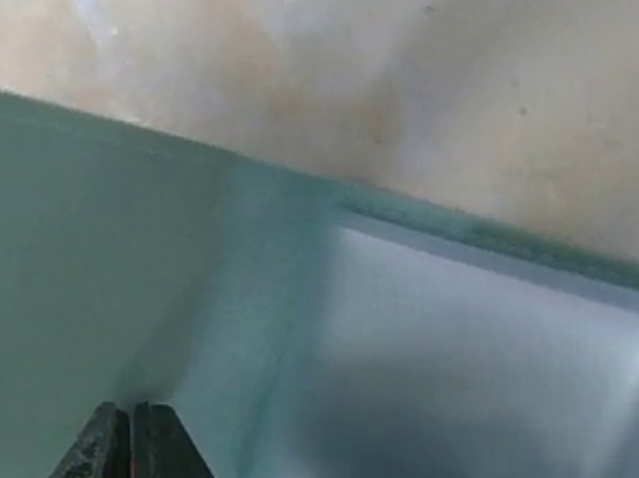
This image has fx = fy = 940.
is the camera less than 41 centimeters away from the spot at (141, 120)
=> Yes
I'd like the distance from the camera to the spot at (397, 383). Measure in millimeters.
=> Around 159 millimeters
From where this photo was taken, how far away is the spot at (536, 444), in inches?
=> Around 5.9 inches
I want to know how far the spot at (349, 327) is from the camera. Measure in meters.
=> Around 0.162 meters
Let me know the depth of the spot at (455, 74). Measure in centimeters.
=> Around 15.9 centimeters
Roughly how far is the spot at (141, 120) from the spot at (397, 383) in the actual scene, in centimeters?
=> Around 6.8 centimeters
